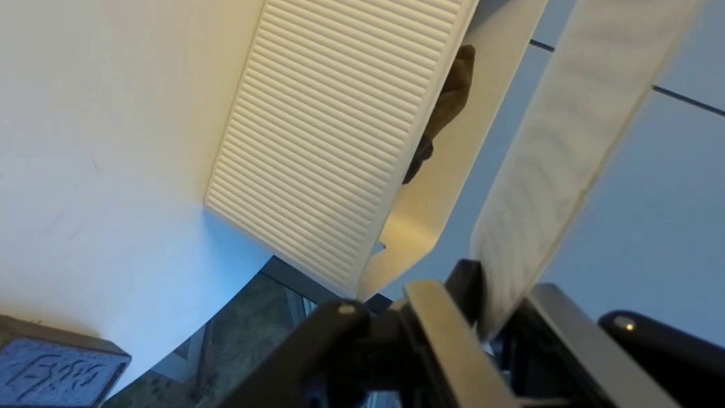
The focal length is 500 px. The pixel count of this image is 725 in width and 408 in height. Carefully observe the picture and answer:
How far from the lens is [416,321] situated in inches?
4.65

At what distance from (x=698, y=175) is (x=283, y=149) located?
2.032 ft

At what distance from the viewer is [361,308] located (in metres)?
0.119

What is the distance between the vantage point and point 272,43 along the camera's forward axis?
0.390 metres

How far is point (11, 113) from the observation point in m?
0.258

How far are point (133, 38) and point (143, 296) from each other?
214 mm

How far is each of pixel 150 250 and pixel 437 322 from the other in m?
0.345

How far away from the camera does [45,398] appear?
1.069ft

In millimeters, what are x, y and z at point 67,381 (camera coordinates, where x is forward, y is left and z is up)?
(339, 197, -120)

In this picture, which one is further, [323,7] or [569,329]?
[323,7]

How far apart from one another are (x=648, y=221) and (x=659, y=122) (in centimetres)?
15.1

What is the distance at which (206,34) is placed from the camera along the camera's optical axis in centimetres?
35.2

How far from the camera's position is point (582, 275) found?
2.627 feet

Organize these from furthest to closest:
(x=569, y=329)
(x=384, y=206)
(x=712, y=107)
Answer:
(x=712, y=107)
(x=384, y=206)
(x=569, y=329)

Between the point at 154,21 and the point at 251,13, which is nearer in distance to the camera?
the point at 154,21

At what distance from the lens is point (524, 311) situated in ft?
0.400

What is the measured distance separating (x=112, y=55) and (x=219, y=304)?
0.325 meters

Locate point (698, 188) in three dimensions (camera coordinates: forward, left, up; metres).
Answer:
(0.697, -0.486, 0.023)

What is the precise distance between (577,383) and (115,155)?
31.5 cm

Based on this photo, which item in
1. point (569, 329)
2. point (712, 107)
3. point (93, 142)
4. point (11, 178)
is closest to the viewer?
point (569, 329)

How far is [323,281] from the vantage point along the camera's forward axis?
0.388m

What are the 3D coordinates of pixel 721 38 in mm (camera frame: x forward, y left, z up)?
(633, -468, 216)

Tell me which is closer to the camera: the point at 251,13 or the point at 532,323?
the point at 532,323
